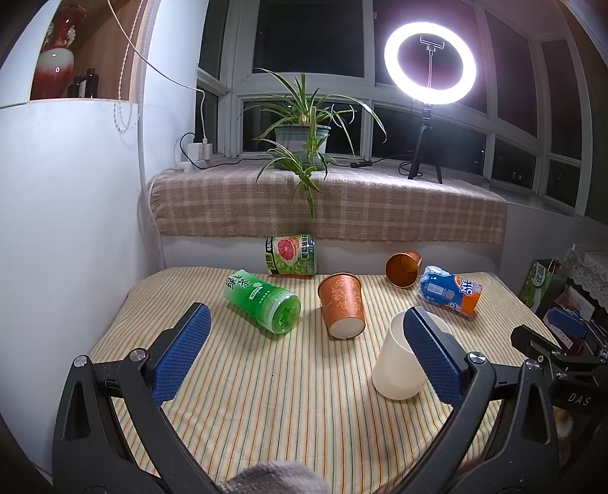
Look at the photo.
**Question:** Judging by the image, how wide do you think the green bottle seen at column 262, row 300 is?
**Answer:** 5.5 cm

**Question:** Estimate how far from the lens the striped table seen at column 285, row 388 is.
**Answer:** 23.7 cm

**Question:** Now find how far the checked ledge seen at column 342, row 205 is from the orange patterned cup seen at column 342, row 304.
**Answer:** 22.4 cm

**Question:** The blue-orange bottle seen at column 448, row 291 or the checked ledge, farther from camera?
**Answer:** The checked ledge

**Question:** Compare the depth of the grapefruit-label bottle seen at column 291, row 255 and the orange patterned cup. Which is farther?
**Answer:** The grapefruit-label bottle

